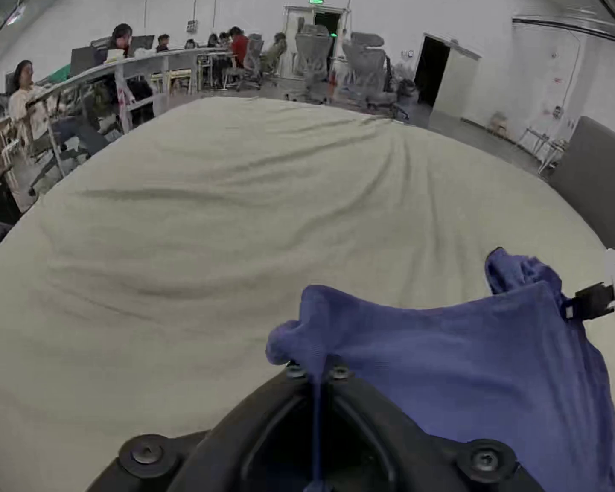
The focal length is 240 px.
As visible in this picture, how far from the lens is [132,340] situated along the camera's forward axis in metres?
0.190

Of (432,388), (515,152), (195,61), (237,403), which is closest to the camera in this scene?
(432,388)

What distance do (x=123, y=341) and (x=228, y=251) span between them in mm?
162

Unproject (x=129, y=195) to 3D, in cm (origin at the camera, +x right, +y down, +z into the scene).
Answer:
(-31.5, -8.9, 35.2)

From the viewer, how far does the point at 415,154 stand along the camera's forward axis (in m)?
0.649

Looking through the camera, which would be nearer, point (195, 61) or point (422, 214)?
point (422, 214)

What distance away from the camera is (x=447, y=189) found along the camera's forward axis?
502 mm

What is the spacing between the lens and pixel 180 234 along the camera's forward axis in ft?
0.988

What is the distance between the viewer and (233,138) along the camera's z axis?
22.04 inches

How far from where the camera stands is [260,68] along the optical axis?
362.4 cm

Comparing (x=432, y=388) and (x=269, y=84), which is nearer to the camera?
(x=432, y=388)

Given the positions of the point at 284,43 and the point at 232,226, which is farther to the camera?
the point at 284,43

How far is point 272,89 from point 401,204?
465.1 centimetres

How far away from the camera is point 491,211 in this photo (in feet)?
1.546

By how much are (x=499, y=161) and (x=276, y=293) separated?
4.281 ft

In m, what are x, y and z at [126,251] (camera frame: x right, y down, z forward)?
(-0.242, 0.007, 0.267)

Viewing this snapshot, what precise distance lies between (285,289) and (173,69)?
536.6 cm

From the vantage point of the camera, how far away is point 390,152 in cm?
61.2

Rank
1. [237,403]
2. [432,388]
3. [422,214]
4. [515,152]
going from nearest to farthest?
[432,388] → [237,403] → [422,214] → [515,152]

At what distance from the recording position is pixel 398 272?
0.971 ft

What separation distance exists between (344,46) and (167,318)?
2925 millimetres

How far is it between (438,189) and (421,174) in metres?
0.067

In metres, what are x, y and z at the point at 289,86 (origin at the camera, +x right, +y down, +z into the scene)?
(-0.408, -3.300, 4.353)
